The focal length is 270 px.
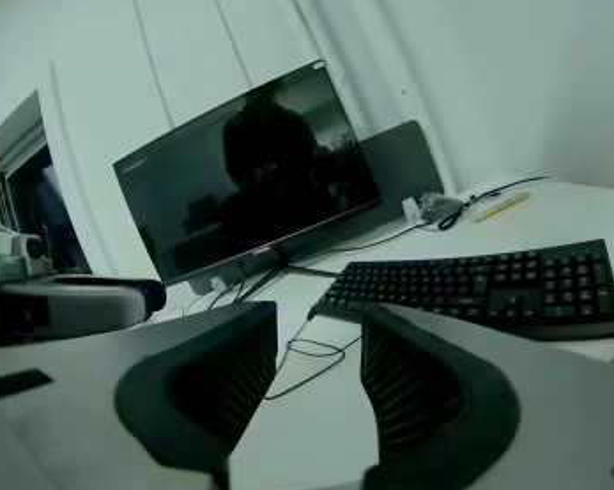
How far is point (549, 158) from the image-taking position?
47.0 cm

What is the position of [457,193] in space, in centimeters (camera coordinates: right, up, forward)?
(47.0, 14.2, 75.7)

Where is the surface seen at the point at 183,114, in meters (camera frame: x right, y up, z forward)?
(-0.434, 0.428, 0.797)

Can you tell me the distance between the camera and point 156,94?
0.776 metres

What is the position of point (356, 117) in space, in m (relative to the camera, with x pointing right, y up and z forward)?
(0.149, 0.374, 0.723)

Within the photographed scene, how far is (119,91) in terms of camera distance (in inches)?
30.43

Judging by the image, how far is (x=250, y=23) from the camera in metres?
0.689

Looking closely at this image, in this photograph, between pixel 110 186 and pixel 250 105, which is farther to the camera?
pixel 110 186

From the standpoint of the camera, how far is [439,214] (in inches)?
24.28

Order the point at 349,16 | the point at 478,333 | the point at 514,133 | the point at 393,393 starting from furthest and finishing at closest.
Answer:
the point at 349,16
the point at 514,133
the point at 393,393
the point at 478,333

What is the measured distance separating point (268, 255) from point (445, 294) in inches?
20.29

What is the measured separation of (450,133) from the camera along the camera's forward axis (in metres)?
0.722

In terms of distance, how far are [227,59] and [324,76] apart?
1.452ft

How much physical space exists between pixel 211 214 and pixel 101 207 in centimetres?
61.8

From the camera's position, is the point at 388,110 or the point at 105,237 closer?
the point at 388,110

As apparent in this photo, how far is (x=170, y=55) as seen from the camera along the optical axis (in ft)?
2.398

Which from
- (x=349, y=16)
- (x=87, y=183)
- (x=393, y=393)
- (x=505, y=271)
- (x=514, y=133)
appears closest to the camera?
(x=393, y=393)

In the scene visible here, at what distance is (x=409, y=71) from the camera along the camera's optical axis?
2.113 feet

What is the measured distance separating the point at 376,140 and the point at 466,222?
31.2cm

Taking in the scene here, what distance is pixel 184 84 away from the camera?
763mm

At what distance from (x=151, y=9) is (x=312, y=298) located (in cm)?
113.6

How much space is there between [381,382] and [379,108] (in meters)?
0.817

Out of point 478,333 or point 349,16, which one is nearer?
point 478,333
